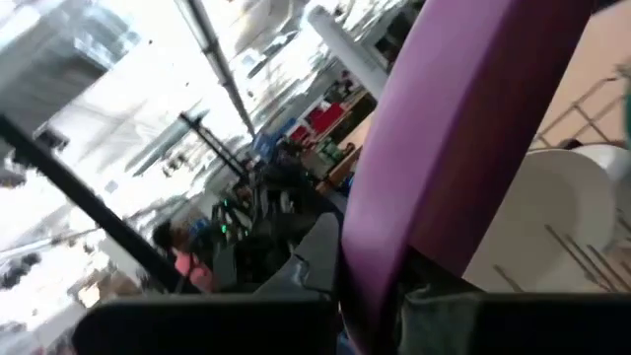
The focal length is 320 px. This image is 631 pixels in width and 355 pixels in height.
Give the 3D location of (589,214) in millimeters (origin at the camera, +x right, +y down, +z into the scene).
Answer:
(321, 46, 370)

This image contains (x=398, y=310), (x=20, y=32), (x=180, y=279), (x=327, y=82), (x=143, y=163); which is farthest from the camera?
(x=327, y=82)

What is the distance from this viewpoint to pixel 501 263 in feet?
1.275

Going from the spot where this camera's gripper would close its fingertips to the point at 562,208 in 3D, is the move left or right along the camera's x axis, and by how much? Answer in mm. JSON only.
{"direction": "right", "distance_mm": 280}

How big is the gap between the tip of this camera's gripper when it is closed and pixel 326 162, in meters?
2.337

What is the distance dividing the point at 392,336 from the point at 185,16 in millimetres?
2638

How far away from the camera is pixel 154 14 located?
2.468m

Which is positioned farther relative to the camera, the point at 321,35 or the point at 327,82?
the point at 327,82

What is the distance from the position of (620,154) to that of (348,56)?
6.258 feet

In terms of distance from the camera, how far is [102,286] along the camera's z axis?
405.1 centimetres

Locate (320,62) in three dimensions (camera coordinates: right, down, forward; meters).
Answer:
(0.111, -1.912, 5.416)

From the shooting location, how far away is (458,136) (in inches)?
2.43

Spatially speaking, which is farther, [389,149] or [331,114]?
[331,114]

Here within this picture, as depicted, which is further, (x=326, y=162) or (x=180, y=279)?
(x=326, y=162)

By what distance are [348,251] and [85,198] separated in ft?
2.474

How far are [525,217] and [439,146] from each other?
382mm

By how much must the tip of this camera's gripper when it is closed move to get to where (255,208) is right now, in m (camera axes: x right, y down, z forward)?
(-0.083, 0.022, 0.286)

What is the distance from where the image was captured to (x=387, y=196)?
70 mm

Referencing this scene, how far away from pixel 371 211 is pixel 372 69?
220.4cm

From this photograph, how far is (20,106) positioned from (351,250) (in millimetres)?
2867

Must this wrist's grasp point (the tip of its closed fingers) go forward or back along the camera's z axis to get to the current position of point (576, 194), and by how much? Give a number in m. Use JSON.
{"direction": "forward", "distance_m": 0.253}

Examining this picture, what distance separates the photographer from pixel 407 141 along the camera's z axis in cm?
6.7

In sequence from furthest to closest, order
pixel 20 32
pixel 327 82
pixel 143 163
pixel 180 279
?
pixel 327 82 → pixel 143 163 → pixel 20 32 → pixel 180 279

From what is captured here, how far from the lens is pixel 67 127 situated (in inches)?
116.42

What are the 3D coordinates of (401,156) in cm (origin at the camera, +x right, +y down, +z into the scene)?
(1.9, -0.4, 6.8)

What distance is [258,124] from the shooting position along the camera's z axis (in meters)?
5.066

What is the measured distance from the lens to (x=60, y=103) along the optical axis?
7.686ft
